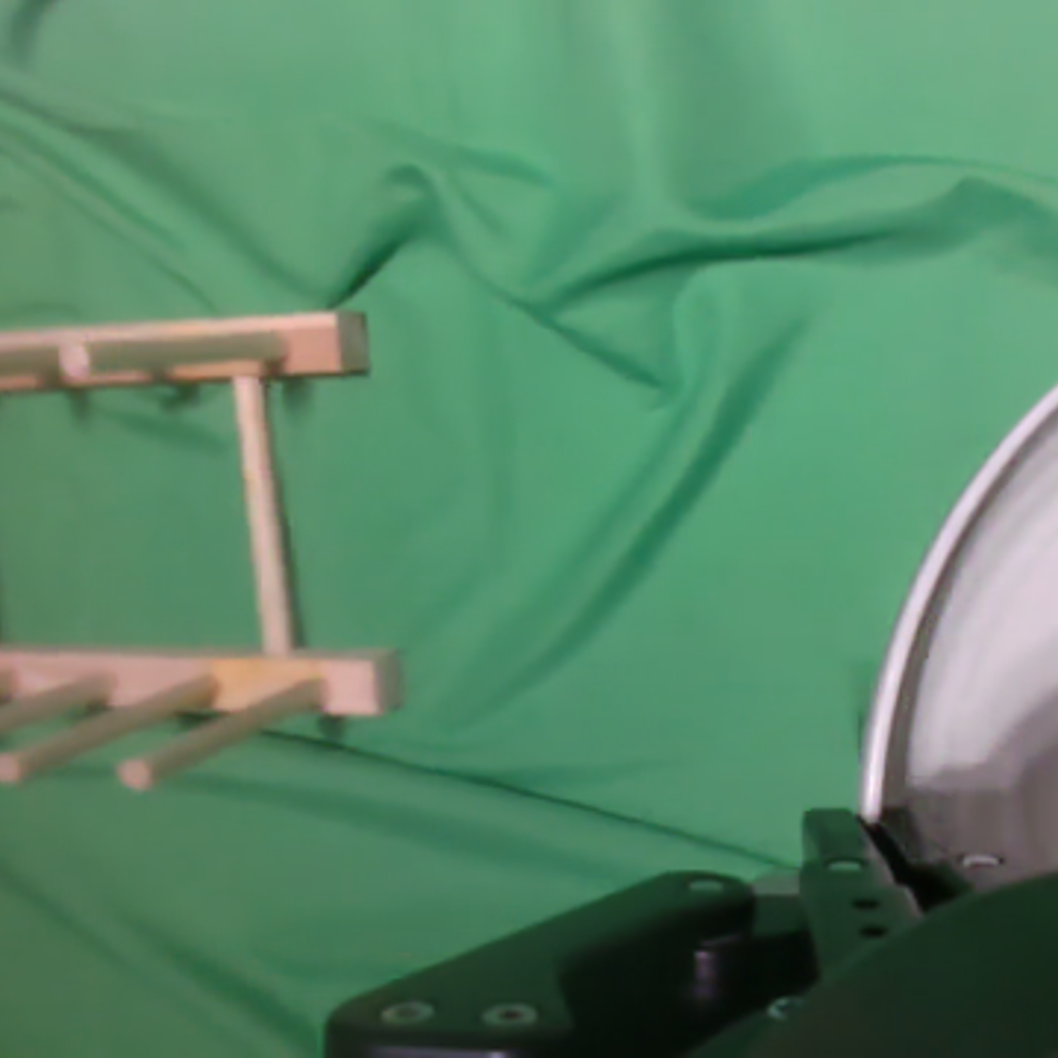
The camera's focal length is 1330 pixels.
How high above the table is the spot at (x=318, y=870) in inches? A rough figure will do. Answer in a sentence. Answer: Relative to the table, the height of the spot at (x=318, y=870) is 0 in.
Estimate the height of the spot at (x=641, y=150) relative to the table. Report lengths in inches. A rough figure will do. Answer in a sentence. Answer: Measured up from the table, the spot at (x=641, y=150) is at 1 in.
